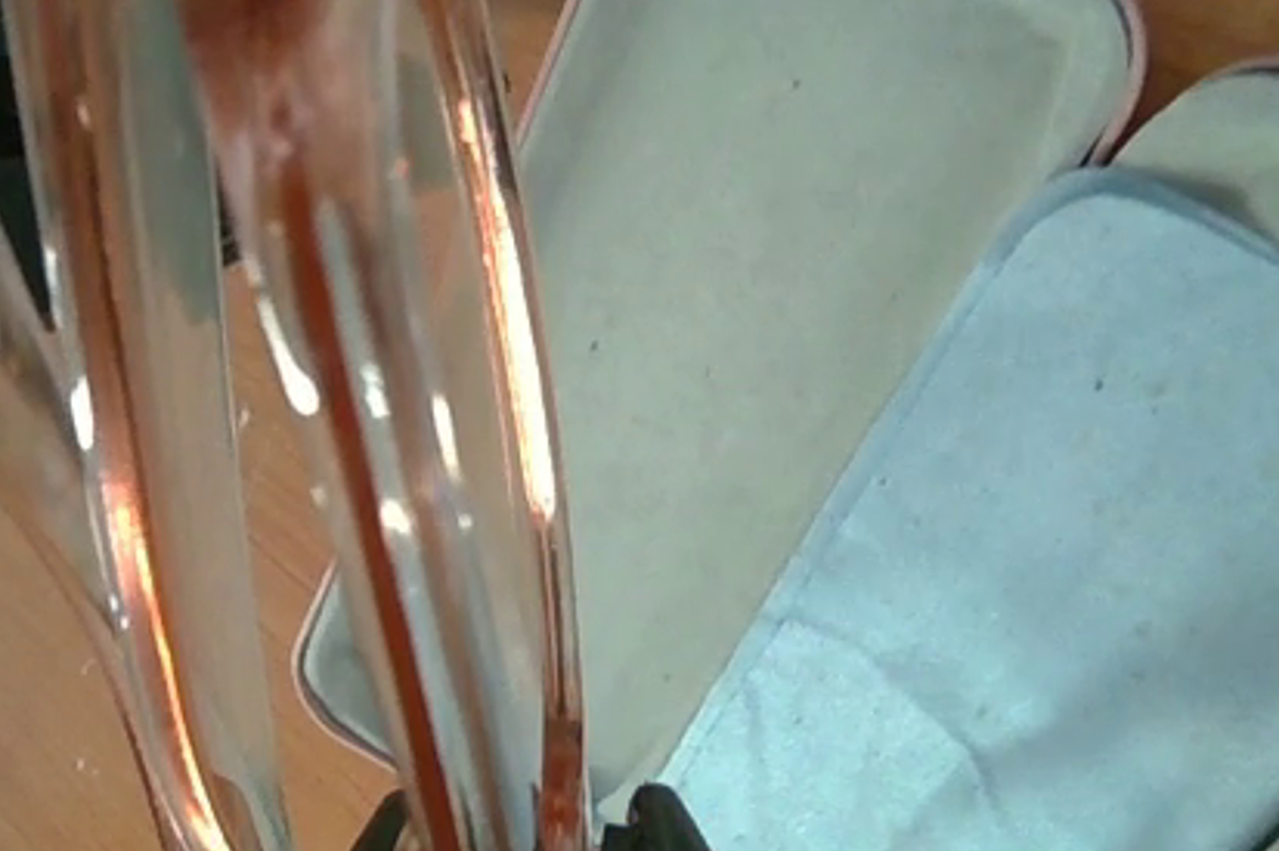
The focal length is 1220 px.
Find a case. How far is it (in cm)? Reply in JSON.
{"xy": [822, 69], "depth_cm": 16.6}
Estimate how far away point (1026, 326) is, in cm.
15.0
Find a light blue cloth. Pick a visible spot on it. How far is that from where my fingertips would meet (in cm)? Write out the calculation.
Where the fingertips would meet: at (525, 833), depth: about 9.6 cm
Light blue cloth: at (1165, 521), depth: about 14.0 cm
Ahead = object depth - fingertip depth = 14.0 - 9.6 = 4.4 cm
Right of the fingertips: about 7.5 cm
Down from the fingertips: about -2.1 cm
Straight-line distance = sqrt(ahead^2 + right^2 + down^2) = sqrt(4.4^2 + 7.5^2 + (-2.1)^2) = 8.9 cm
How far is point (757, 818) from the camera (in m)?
0.187
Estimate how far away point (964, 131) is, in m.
0.158
